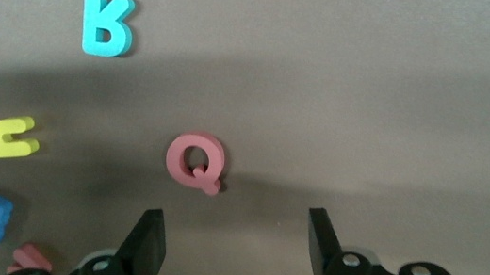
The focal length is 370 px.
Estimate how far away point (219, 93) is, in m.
0.20
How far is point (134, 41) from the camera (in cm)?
20.5
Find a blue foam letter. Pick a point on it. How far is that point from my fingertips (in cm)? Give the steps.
Where the fingertips would meet: pixel (236, 222), depth: about 16.4 cm
Blue foam letter: pixel (102, 18), depth: about 19.7 cm
Forward = object depth - fingertip depth = 19.7 - 16.4 = 3.3 cm
Right of the fingertips: about -7.5 cm
Down from the fingertips: about -9.9 cm
Distance = sqrt(forward^2 + right^2 + down^2) = sqrt(3.3^2 + (-7.5)^2 + (-9.9)^2) = 12.9 cm
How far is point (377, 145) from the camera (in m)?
0.20
